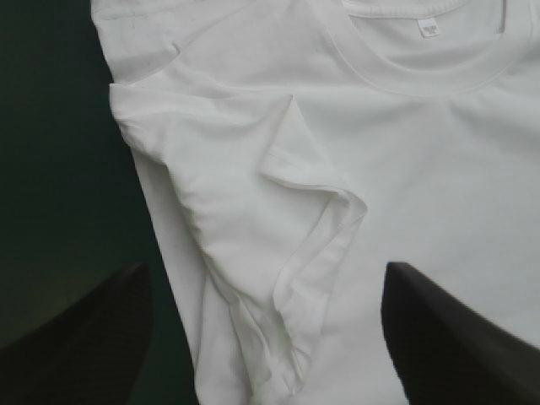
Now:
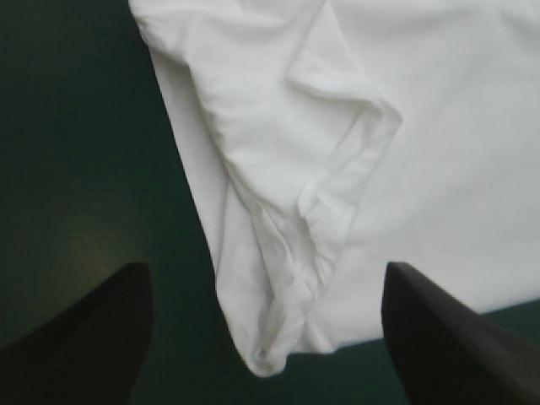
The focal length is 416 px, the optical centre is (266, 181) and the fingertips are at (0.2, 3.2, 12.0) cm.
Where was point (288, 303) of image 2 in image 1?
[266, 400]
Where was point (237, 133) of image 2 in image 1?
[214, 227]
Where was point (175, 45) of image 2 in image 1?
[154, 147]
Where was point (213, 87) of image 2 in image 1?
[190, 184]
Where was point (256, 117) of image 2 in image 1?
[232, 210]
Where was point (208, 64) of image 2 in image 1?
[185, 163]
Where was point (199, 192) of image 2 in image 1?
[178, 285]
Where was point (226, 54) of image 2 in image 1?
[202, 152]
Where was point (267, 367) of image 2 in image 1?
out of view
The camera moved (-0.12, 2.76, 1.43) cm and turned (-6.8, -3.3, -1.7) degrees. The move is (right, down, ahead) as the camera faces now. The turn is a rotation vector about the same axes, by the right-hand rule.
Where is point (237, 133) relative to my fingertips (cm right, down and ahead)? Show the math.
Match in image 1: (214, 227)
Lens distortion: small
Corrected for the turn = (214, 227) rotated by (6.8, 3.3, 1.7) degrees = (238, 176)
Disparity in y = 176 − 133 = 43 px
Pixels from centre = 176 − 181 = -5 px
Depth = (focal length × move down − pixels from centre × move ahead) / disparity = (416 × 2.76 − (-5) × 1.43) / 43 = (1148.16 − (-7.15)) / 43 = 1155.31 / 43 = 26.9 cm
Right of the camera = (x − centre x) × depth / focal length = (237 − 266) × 26.9 / 416 = -1.9 cm
Down from the camera = (y − centre y) × depth / focal length = (133 − 181) × 26.9 / 416 = -3.1 cm
Offset = (right, down, depth) − fingertips = (-1.9, -3.1, 26.9) − (0.2, 3.2, 12.0) = (-2.1, -6.3, 14.9) cm
If I closed now, would that point be between the fingertips? no
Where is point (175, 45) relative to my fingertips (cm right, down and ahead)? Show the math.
Match in image 1: (154, 147)
Lens distortion: small
Corrected for the turn = (154, 147) rotated by (6.8, 3.3, 1.7) degrees = (179, 94)
Disparity in y = 94 − 45 = 49 px
Pixels from centre = 94 − 181 = -87 px
Depth = (focal length × move down − pixels from centre × move ahead) / disparity = (416 × 2.76 − (-87) × 1.43) / 49 = (1148.16 − (-124.41)) / 49 = 1272.57 / 49 = 26.0 cm
Right of the camera = (x − centre x) × depth / focal length = (175 − 266) × 26.0 / 416 = -5.7 cm
Down from the camera = (y − centre y) × depth / focal length = (45 − 181) × 26.0 / 416 = -8.5 cm
Offset = (right, down, depth) − fingertips = (-5.7, -8.5, 26.0) − (0.2, 3.2, 12.0) = (-5.9, -11.7, 14.0) cm
If I closed now, would that point be between the fingertips? no
